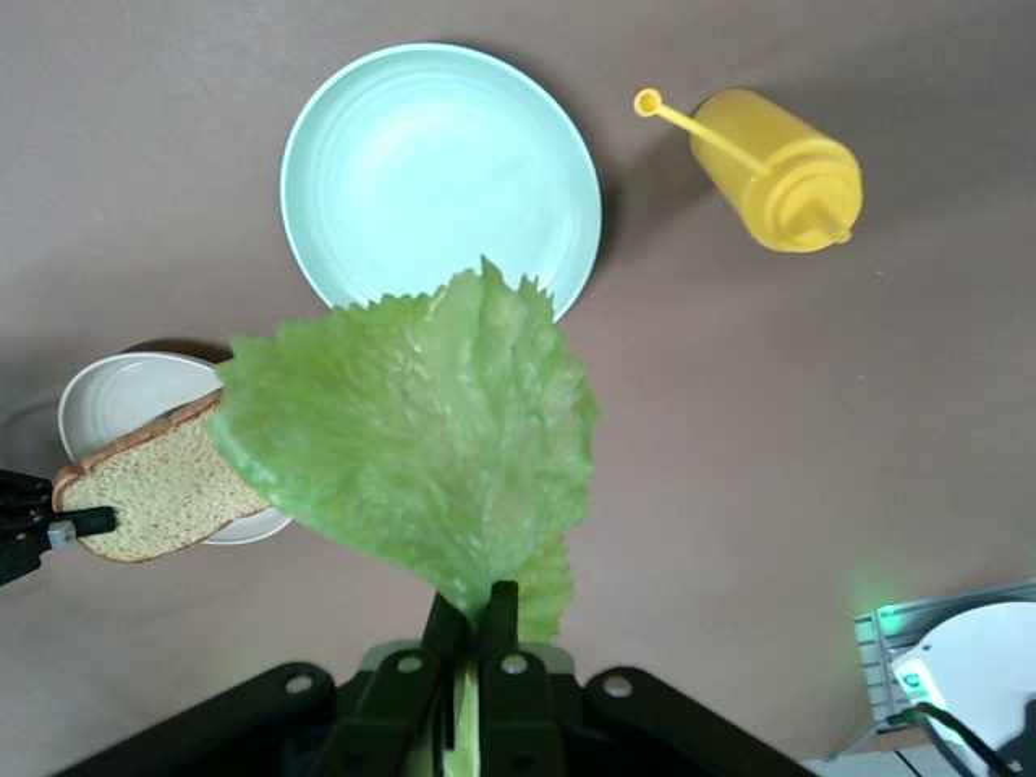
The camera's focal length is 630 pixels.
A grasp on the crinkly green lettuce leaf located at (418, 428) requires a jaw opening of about 8.7cm.
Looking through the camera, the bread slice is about 49.0cm away.
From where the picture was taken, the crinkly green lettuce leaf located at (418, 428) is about 14.4cm away.
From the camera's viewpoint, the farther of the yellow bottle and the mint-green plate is the mint-green plate.
